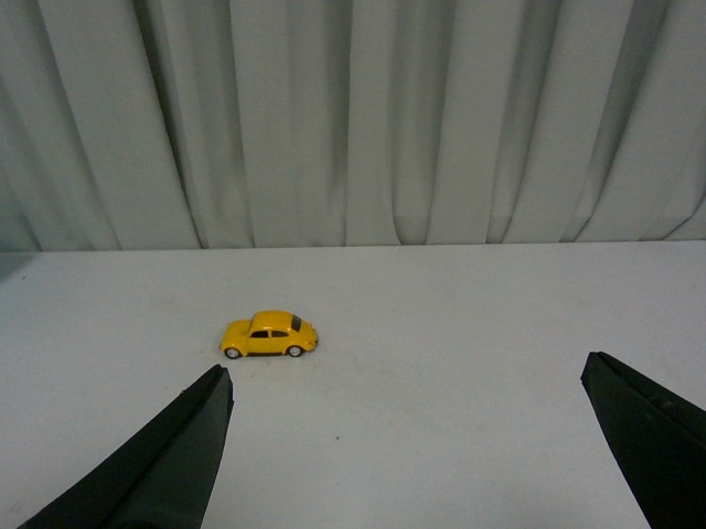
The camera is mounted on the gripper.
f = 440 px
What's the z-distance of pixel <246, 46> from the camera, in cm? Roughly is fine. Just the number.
47
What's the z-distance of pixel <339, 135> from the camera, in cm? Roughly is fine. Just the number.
55
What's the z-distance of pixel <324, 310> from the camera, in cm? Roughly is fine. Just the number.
57
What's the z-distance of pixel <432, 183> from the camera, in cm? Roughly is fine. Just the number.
59
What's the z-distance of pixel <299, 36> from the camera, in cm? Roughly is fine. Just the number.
48
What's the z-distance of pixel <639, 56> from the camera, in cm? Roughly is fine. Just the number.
51
